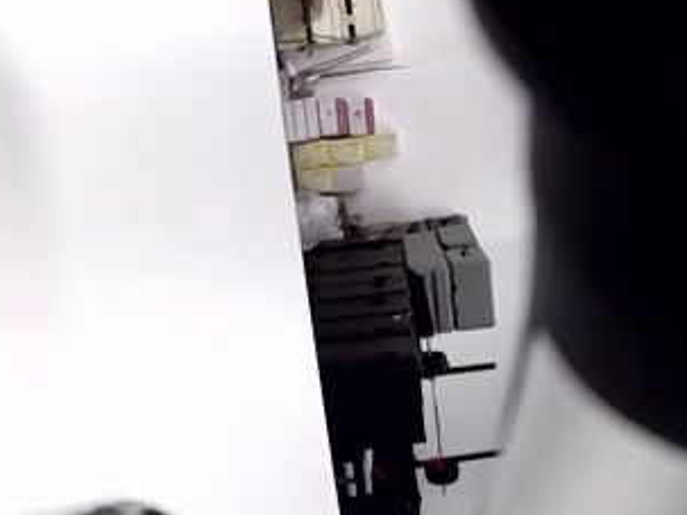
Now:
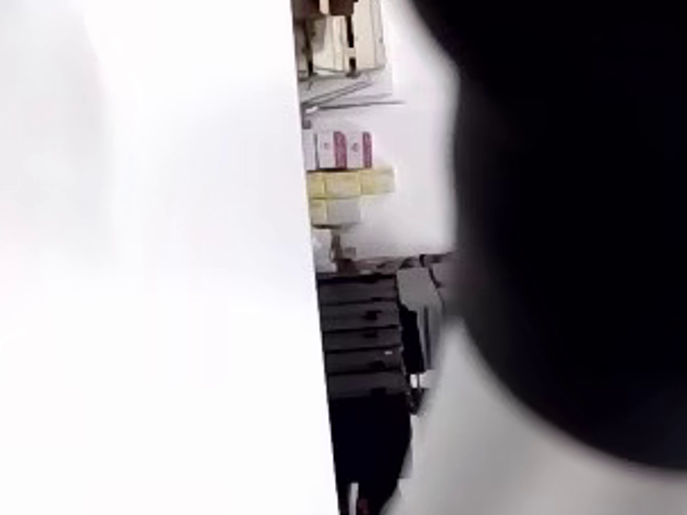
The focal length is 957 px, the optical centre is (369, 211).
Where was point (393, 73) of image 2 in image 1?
[393, 38]
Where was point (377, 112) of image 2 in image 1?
[379, 77]
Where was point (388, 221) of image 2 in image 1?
[394, 185]
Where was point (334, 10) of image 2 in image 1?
out of view
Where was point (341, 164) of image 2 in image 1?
[344, 131]
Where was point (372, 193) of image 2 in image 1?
[377, 159]
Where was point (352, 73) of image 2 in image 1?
[352, 40]
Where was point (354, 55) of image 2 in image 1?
[353, 22]
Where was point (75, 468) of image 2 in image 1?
[4, 394]
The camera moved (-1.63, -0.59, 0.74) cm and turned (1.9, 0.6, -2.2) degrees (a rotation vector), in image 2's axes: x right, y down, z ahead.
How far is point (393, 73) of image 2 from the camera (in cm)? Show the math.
Same point in image 1: (393, 38)
Lens distortion: small
With the camera's turn undone = (393, 38) rotated by (-1.9, -0.6, 2.2) degrees = (389, 71)
Disparity in x = 389 - 393 = -4 px, too small to triangulate
Depth ~ 366.6 cm
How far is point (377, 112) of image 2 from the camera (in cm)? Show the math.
Same point in image 1: (379, 77)
Lens distortion: small
With the camera's turn undone = (379, 77) rotated by (-1.9, -0.6, 2.2) degrees = (373, 110)
Disparity in x = 373 - 377 = -4 px, too small to triangulate
Depth ~ 368.0 cm
